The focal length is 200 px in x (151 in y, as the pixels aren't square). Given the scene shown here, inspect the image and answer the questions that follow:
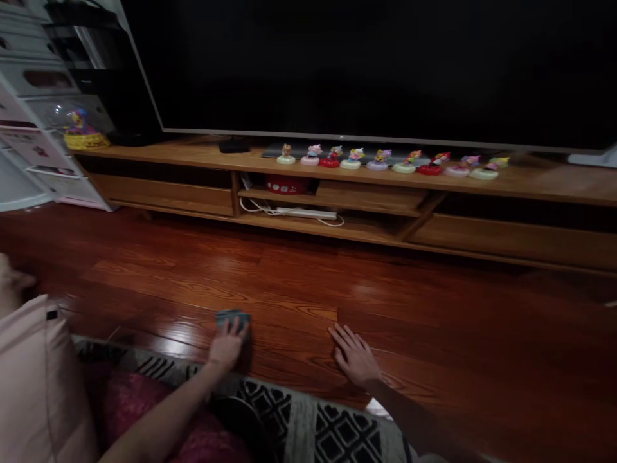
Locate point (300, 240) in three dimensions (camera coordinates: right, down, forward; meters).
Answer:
(-0.040, 0.054, 0.933)

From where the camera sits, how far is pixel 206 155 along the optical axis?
1.956ft

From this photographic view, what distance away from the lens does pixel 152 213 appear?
87.7 cm

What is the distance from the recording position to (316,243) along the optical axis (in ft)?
3.06

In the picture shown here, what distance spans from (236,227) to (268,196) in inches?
13.53

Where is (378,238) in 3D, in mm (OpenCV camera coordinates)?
(234, 32, 790)

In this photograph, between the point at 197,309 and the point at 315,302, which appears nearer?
the point at 197,309

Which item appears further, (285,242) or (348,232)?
(285,242)

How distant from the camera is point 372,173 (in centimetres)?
61.1

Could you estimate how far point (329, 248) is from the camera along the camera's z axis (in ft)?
3.08

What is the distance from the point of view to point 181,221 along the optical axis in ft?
2.87

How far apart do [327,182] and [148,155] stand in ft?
1.94

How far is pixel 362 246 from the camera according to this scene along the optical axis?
98.1 cm

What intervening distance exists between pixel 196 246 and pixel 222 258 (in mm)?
149

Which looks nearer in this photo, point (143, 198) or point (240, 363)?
point (240, 363)

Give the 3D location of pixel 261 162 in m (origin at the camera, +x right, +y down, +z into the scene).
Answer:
(-0.142, -0.282, 0.602)

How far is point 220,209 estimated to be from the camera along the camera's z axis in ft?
2.23

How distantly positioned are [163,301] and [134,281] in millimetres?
162

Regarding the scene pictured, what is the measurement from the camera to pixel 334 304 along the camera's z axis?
0.71 metres

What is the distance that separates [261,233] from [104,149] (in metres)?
0.72

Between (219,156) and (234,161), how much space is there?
0.07 meters
